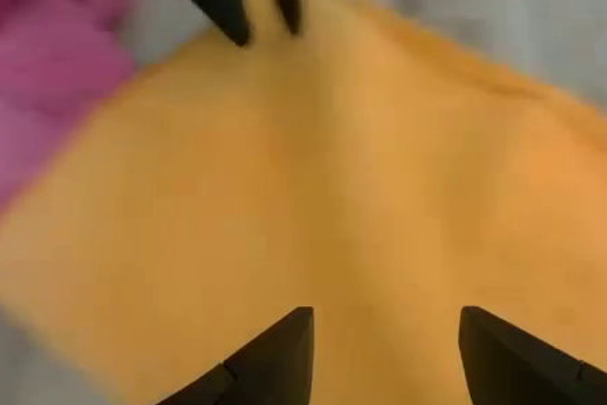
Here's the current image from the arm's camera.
1. To get the yellow cloth at column 338, row 170 over to the pink towel at column 22, row 59, would it have to go right or left in the image?
left
2. To land on the yellow cloth at column 338, row 170, should the pink towel at column 22, row 59 move up or down on screen?
down
